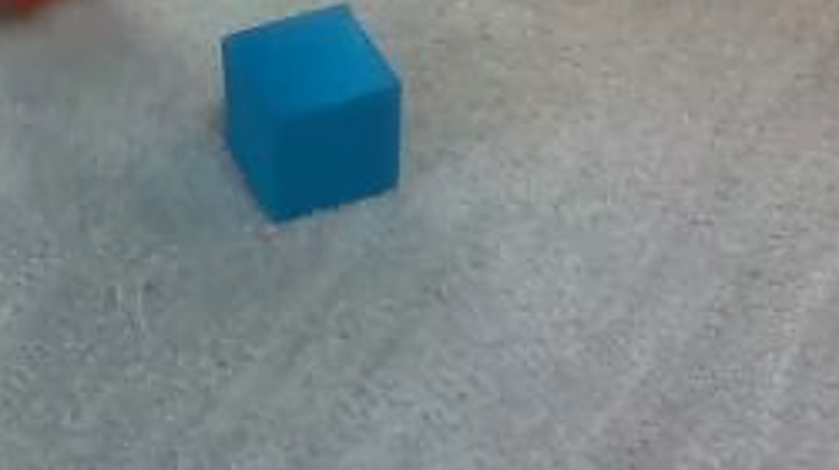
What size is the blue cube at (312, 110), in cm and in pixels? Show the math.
Physical size ≈ 5.7 cm
Endpoints: (287, 17), (339, 208)
Size in pixels = √((339 - 287)² + (208 - 17)²) = 198 px
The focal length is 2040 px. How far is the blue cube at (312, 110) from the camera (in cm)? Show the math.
Depth = focal length · physical size / size in pixels = 2040 · 5.7 / 198 = 58.7 cm
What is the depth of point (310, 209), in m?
0.591
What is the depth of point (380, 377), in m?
0.547
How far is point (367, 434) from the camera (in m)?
0.534
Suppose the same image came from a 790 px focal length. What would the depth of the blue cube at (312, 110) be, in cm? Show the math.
Depth = focal length · physical size / size in pixels = 790 · 5.7 / 198 = 22.7 cm
